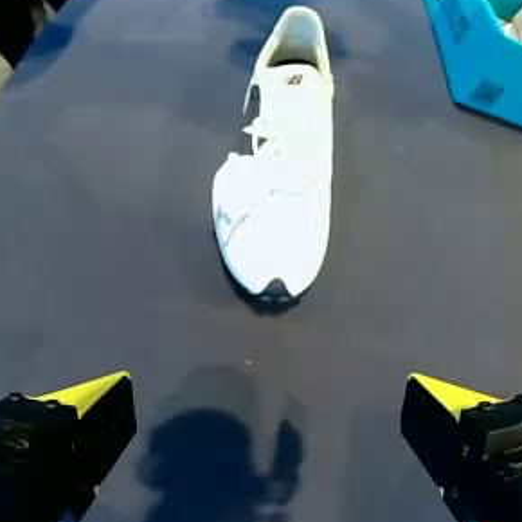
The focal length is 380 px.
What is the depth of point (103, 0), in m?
0.492
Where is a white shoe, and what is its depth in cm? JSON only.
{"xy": [270, 188], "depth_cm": 30.2}
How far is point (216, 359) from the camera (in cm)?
31.7
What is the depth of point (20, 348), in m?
0.293
